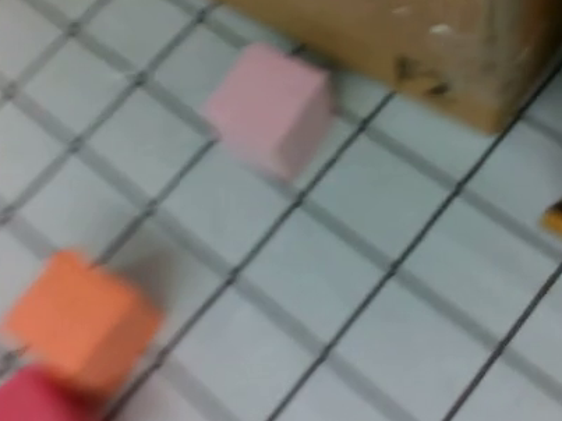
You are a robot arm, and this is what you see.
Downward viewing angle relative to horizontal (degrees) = 63
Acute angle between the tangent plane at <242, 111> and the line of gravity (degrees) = 88
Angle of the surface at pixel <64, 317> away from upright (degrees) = 87
